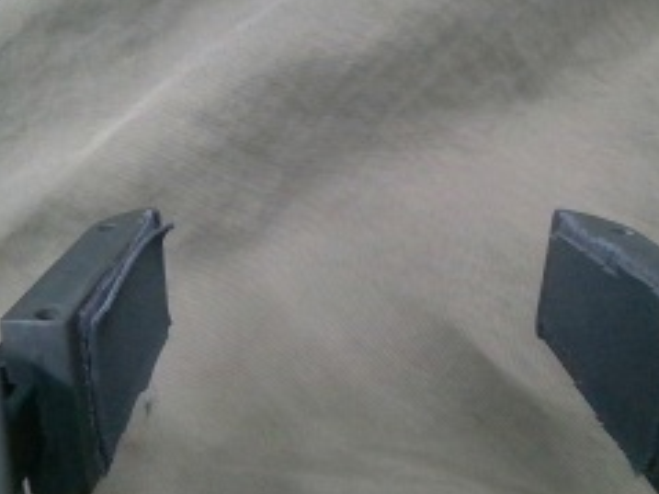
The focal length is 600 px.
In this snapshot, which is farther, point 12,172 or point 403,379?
point 12,172

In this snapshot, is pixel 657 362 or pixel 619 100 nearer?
pixel 657 362

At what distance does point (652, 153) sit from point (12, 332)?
0.494 ft

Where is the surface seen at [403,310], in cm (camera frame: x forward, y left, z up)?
(13.8, -1.7, -1.4)

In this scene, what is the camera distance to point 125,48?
7.16 inches

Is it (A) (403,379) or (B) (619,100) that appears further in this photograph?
(B) (619,100)

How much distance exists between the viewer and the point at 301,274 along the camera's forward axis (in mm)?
145

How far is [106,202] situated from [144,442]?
6.4 cm

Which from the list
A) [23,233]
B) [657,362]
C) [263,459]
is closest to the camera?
[657,362]

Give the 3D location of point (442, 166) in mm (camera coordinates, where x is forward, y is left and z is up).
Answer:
(158, -29, 21)

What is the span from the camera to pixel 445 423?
4.97 inches

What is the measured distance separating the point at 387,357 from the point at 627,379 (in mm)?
60

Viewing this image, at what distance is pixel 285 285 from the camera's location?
14.4cm

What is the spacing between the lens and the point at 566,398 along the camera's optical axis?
0.12 meters

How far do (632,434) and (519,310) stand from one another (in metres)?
0.06

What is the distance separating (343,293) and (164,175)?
58mm

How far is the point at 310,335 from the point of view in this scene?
0.14 meters

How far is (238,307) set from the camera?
0.471 ft

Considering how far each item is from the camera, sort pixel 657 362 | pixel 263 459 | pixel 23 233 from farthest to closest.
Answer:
pixel 23 233 → pixel 263 459 → pixel 657 362

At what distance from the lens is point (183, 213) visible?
15.6 cm

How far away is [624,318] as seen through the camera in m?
0.08

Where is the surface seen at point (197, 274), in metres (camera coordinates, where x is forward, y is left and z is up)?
(0.149, 0.033, -0.007)

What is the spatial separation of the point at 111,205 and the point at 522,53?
12.0cm
